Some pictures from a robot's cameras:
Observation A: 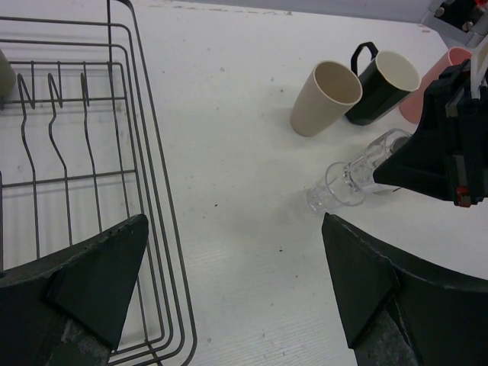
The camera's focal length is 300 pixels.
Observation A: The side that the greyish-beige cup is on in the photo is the right.
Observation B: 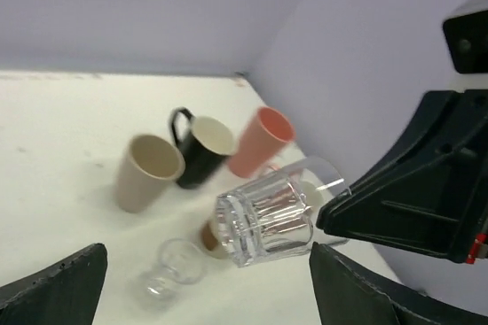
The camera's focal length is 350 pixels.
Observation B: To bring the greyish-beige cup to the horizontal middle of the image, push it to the right.
